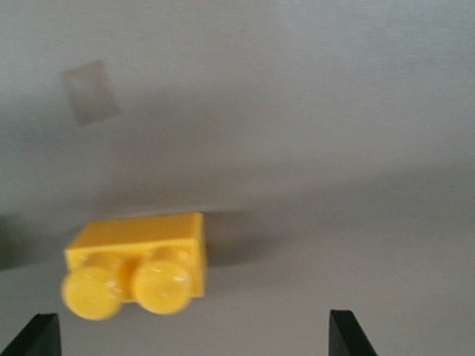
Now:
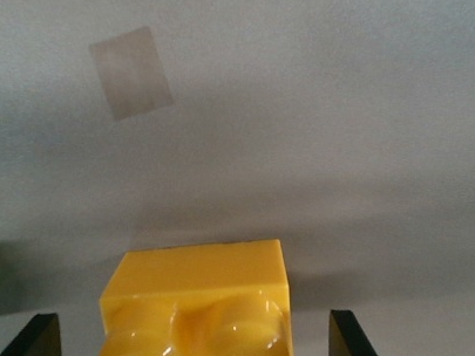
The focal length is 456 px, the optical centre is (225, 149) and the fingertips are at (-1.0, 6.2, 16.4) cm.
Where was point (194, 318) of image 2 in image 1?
[132, 264]
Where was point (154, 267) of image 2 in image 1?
[106, 231]
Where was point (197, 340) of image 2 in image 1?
[134, 278]
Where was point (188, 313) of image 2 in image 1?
[127, 260]
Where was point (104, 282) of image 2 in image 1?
[70, 241]
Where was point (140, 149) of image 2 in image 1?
[98, 147]
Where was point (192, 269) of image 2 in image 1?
[133, 232]
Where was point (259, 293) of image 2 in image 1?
[175, 245]
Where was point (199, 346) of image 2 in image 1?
[135, 282]
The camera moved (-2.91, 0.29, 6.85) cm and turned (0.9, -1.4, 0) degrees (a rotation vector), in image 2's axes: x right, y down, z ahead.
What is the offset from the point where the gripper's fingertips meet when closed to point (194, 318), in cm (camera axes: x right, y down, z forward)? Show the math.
Match in image 1: (132, 264)
Lens distortion: small
With the camera's turn undone = (132, 264) rotated by (-0.9, 1.4, 0) degrees = (143, 271)
Parallax in x = 143 − 194 = -51 px
Pixels from centre = 143 − 225 = -82 px
Depth = (focal length × move right − pixels from centre × move ahead) ÷ parallax = (456 × (-2.91) − (-82) × 6.85) ÷ (-51) = (-1326.96 − (-561.7)) ÷ (-51) = -765.26 ÷ (-51) = 15.0 cm
Right of the camera = (x − centre x) × depth ÷ focal length = (194 − 225) × 15.0 ÷ 456 = -1.0 cm
Down from the camera = (y − centre y) × depth ÷ focal length = (318 − 149) × 15.0 ÷ 456 = 5.6 cm
Offset = (right, down, depth) − fingertips = (-1.0, 5.6, 15.0) − (-1.0, 6.2, 16.4) = (0.0, -0.6, -1.4) cm
Between the fingers? yes
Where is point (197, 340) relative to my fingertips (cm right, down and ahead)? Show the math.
Match in image 1: (134, 278)
Lens distortion: small
With the camera's turn undone = (134, 278) rotated by (-0.9, 1.4, 0) degrees = (145, 285)
Parallax in y = 285 − 340 = -55 px
Pixels from centre = 285 − 149 = 136 px
Depth = (focal length × move down − pixels from centre × move ahead) ÷ parallax = (456 × 0.29 − 136 × 6.85) ÷ (-55) = (132.24 − 931.6) ÷ (-55) = -799.36 ÷ (-55) = 14.5 cm
Right of the camera = (x − centre x) × depth ÷ focal length = (197 − 225) × 14.5 ÷ 456 = -0.9 cm
Down from the camera = (y − centre y) × depth ÷ focal length = (340 − 149) × 14.5 ÷ 456 = 6.1 cm
Offset = (right, down, depth) − fingertips = (-0.9, 6.1, 14.5) − (-1.0, 6.2, 16.4) = (0.1, -0.1, -1.9) cm
Between the fingers? yes
